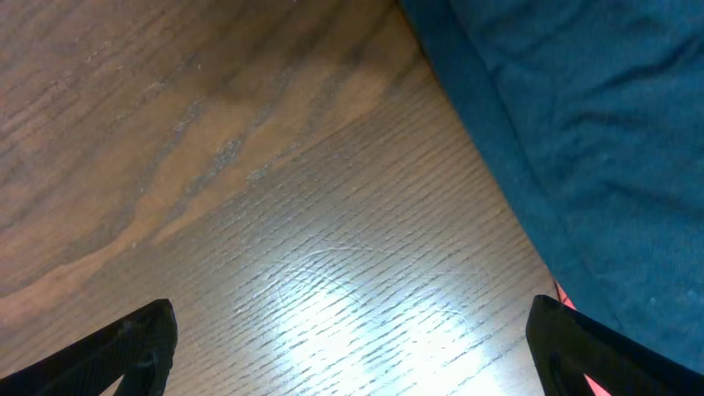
### Right or left: which way to slide the gripper toward the dark navy blue cloth at pixel <570, 76>?
For the dark navy blue cloth at pixel <570, 76>, it's right.

### What is the projected distance from the fingertips to the dark navy blue cloth at pixel <570, 76> along the approach direction? (Unit: m)
0.097 meters forward.

